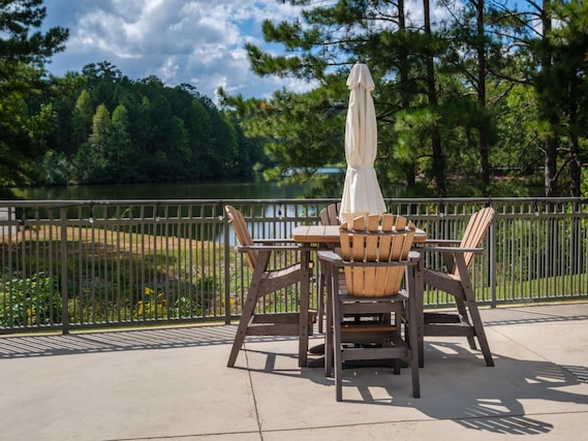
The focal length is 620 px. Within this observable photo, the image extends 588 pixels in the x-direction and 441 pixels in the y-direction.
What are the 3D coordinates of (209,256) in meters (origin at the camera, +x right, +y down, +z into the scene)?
(-0.82, 0.35, 6.01)

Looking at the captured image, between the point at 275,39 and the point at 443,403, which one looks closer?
the point at 443,403

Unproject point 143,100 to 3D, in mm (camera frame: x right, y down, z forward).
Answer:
(-16223, -12893, 66902)

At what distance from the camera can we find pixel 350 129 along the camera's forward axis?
15.5 feet

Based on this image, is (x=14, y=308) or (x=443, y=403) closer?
(x=443, y=403)

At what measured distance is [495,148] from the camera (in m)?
14.8

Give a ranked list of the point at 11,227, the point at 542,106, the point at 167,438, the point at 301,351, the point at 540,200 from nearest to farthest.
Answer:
the point at 167,438 < the point at 301,351 < the point at 11,227 < the point at 540,200 < the point at 542,106

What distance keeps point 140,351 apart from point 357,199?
6.79 ft

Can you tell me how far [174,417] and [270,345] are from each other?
1.66 meters

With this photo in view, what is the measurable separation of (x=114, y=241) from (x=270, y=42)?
31.0 feet

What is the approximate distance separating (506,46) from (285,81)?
16.7ft

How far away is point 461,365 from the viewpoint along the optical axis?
14.6 feet

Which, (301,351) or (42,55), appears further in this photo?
(42,55)

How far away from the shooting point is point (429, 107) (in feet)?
40.0

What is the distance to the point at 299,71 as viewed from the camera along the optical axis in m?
14.6

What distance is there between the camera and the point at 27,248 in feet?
34.5

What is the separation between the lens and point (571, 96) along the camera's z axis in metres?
12.4

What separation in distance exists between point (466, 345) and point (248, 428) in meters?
2.33

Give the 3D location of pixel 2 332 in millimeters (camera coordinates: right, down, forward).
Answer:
(-2511, 962, 5371)

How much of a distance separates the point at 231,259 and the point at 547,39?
8.33 m

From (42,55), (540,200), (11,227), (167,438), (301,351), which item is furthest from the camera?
(42,55)

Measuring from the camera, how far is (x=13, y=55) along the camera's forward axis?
15.2m

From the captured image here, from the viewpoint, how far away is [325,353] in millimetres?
4436
